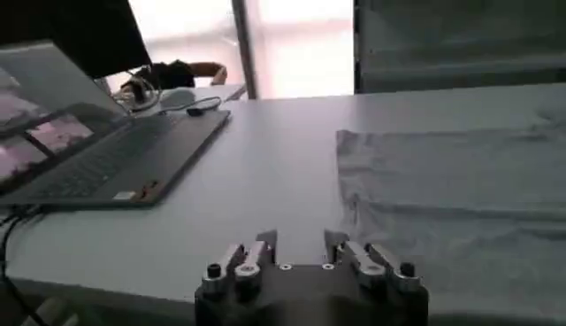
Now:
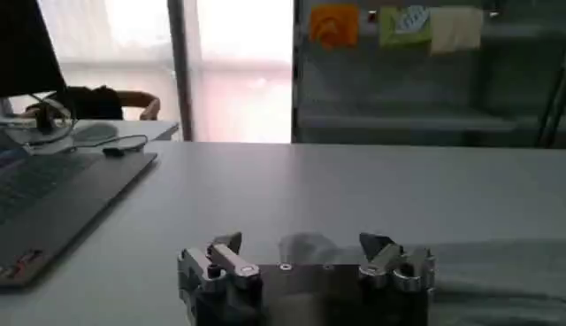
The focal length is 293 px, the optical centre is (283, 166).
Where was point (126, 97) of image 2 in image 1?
[197, 68]
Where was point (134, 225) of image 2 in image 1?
[219, 165]
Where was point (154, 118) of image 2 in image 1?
[222, 83]
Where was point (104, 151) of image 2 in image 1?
[188, 111]
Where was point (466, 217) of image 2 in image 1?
[537, 151]
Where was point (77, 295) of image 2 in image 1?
[185, 210]
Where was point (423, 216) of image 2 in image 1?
[485, 151]
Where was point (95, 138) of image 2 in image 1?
[178, 103]
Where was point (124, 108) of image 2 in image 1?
[196, 78]
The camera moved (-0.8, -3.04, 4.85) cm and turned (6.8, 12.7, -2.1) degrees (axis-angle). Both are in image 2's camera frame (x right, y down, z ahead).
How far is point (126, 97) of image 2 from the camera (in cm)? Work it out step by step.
In image 1: (197, 68)
Lens distortion: small
Without the rotation = (197, 68) rotated by (-6.8, -12.7, 2.1) degrees = (128, 94)
Parallax in y = 94 - 97 = -3 px, too small to triangulate
Depth ~ 169.9 cm
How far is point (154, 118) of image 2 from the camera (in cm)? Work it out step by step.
In image 1: (222, 83)
Lens distortion: small
Without the rotation = (222, 83) rotated by (-6.8, -12.7, 2.1) degrees = (155, 112)
Parallax in y = 112 - 118 = -6 px, too small to triangulate
Depth ~ 149.1 cm
